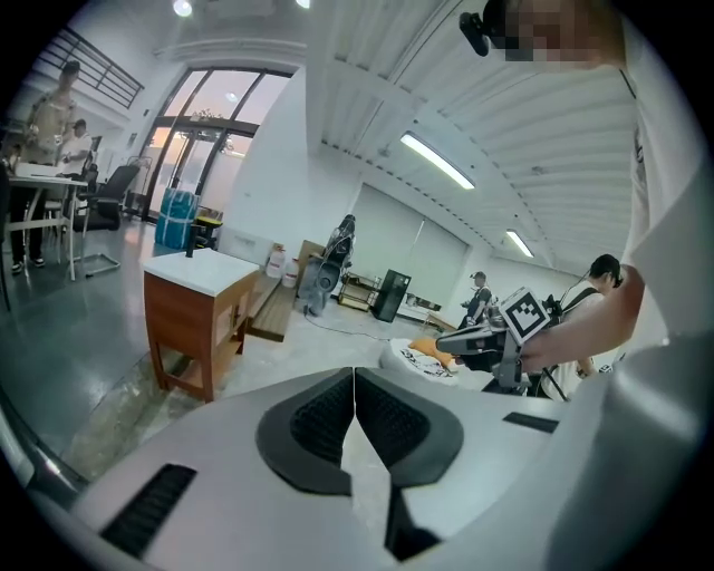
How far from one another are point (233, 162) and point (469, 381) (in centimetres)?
580.1

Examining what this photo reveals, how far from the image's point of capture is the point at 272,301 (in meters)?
2.188

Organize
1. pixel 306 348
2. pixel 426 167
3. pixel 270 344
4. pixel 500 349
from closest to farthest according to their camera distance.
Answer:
pixel 500 349
pixel 270 344
pixel 306 348
pixel 426 167

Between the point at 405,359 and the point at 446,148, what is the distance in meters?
2.759

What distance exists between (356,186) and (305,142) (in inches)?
55.28

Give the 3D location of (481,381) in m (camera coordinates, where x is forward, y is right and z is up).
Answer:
(1.918, 1.858, -1.373)

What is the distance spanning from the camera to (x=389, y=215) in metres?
3.616

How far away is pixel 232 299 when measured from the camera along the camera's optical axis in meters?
0.757

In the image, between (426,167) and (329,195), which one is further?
(329,195)

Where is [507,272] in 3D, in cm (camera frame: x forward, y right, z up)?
(411.4, 470.4, 46.4)

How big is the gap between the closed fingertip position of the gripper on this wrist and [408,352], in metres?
2.023

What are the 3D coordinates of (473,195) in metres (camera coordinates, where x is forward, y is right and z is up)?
(2.541, 2.250, 1.730)

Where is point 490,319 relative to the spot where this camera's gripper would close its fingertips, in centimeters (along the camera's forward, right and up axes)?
(14.6, 24.1, -0.5)

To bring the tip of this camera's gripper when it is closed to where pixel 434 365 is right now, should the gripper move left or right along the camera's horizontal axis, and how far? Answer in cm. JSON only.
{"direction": "right", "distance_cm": 89.0}

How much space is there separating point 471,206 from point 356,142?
105.01 inches

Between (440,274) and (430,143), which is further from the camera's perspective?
(440,274)

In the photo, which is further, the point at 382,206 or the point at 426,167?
the point at 382,206

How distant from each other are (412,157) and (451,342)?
316.3 cm

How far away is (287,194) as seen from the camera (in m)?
2.908

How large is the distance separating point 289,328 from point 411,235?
3.401m

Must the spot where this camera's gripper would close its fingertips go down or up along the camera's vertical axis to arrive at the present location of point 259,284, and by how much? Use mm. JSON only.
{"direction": "up", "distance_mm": 95}

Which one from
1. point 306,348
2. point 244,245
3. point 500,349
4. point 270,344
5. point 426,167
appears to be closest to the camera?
point 500,349

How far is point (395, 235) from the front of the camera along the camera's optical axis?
3774mm

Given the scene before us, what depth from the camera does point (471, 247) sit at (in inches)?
171.80

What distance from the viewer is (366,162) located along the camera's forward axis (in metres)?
3.038

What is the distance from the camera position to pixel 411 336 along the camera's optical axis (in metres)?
3.243

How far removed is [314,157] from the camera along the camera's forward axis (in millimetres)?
2825
